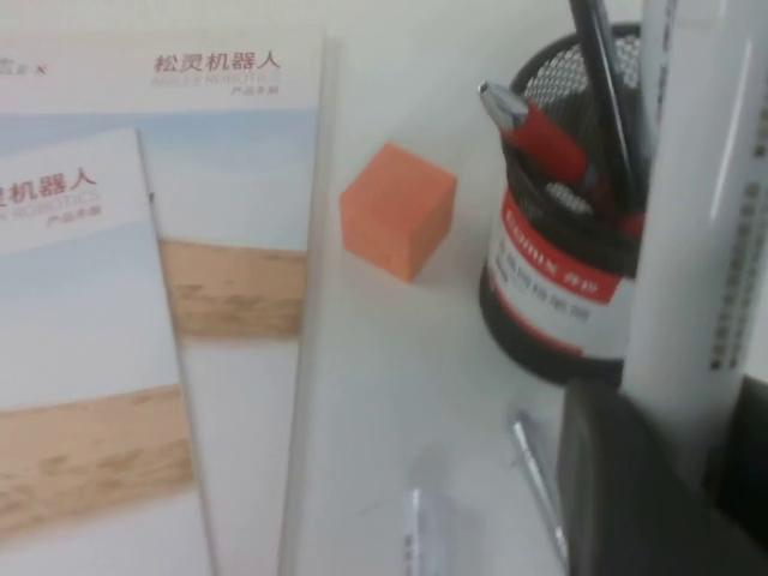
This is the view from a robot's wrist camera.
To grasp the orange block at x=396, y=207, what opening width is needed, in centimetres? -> 4.9 cm
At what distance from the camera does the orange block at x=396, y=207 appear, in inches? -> 11.8 in
